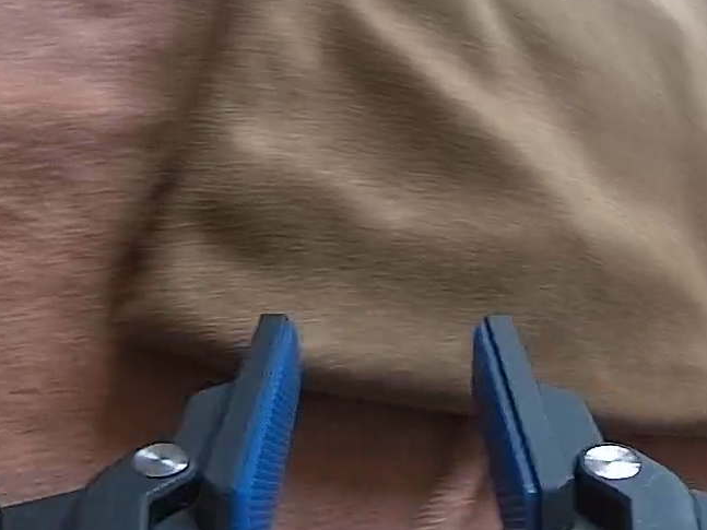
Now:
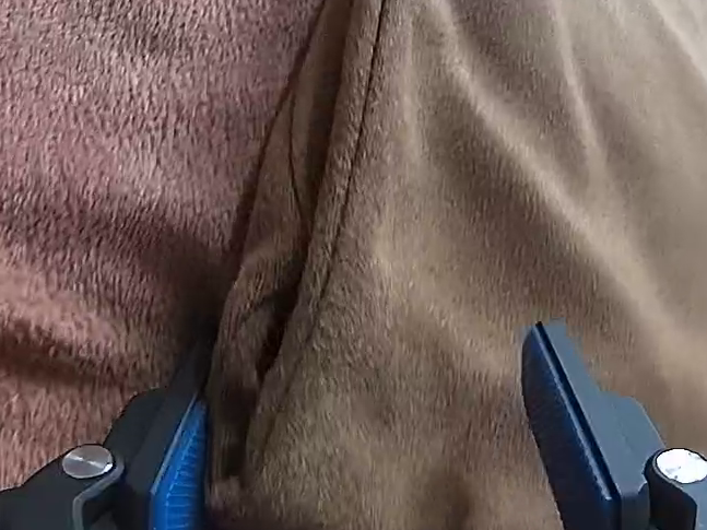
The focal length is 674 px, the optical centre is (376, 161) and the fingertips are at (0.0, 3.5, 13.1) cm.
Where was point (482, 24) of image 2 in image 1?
out of view
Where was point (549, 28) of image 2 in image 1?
out of view
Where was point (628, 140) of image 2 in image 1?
[547, 41]
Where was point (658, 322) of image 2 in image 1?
[596, 199]
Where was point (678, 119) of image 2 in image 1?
[607, 22]
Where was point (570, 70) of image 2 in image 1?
out of view
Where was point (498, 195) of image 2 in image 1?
[396, 88]
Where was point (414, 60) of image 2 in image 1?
out of view
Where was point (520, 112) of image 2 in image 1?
[419, 22]
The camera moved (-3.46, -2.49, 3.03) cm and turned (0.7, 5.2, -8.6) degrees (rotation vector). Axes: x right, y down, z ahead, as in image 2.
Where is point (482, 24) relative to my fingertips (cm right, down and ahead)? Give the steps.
Same point in image 1: out of view, so can't triangulate
Estimated depth ~ 15.9 cm
Right of the camera = (x - centre x) * depth / focal length = (482 - 376) * 15.9 / 674 = 2.5 cm
Down from the camera = (y - centre y) * depth / focal length = (24 - 161) * 15.9 / 674 = -3.2 cm
From the fingertips = (right, down, depth) - fingertips = (2.5, -3.2, 15.9) - (0.0, 3.5, 13.1) = (2.5, -6.7, 2.8) cm
Between the fingers? no
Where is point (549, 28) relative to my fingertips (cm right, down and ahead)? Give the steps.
Same point in image 1: out of view, so can't triangulate
Estimated depth ~ 17.4 cm
Right of the camera ~ 4.6 cm
Down from the camera ~ -3.6 cm
From the fingertips = (right, down, depth) - fingertips = (4.6, -3.6, 17.4) - (0.0, 3.5, 13.1) = (4.6, -7.1, 4.3) cm
Between the fingers? no
